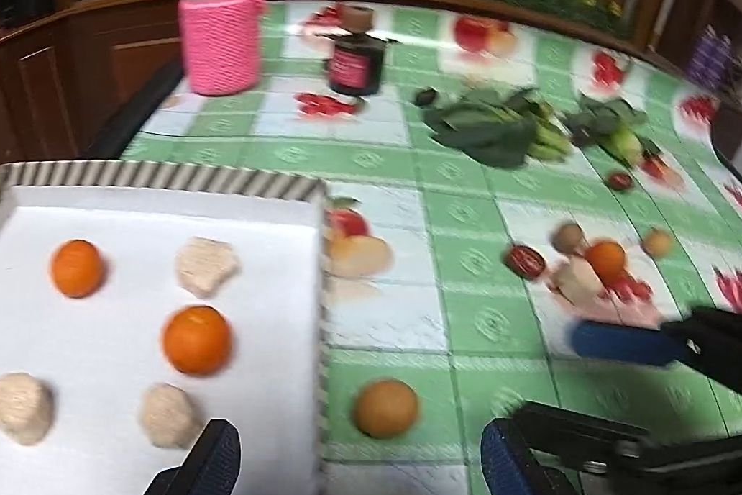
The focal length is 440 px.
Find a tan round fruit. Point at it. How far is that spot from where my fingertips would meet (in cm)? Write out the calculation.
Where the fingertips would meet: pixel (358, 425), depth ≈ 13.1 cm
Tan round fruit: pixel (385, 409), depth ≈ 18.0 cm
Forward = object depth - fingertip depth = 18.0 - 13.1 = 4.9 cm
Right of the fingertips ≈ 1.1 cm
Down from the fingertips ≈ 0.6 cm
Distance = √(forward² + right² + down²) = √(4.9² + 1.1² + 0.6²) = 5.1 cm
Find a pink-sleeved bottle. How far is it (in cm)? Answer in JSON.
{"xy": [221, 8], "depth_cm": 31.5}
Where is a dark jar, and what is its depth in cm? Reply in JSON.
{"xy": [356, 62], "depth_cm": 38.1}
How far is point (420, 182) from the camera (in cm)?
32.1
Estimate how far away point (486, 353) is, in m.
0.23
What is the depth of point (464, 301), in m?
0.25
